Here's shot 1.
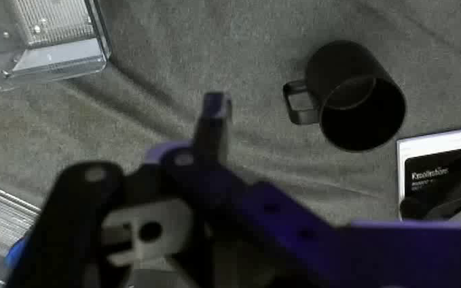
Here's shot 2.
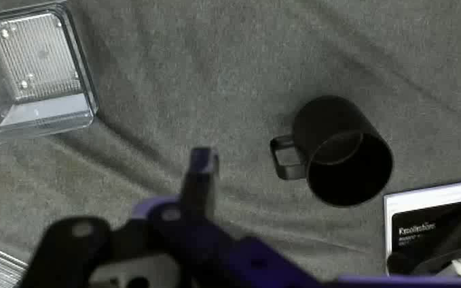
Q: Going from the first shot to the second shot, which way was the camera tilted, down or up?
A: up
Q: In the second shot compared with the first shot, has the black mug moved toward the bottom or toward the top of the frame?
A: toward the bottom
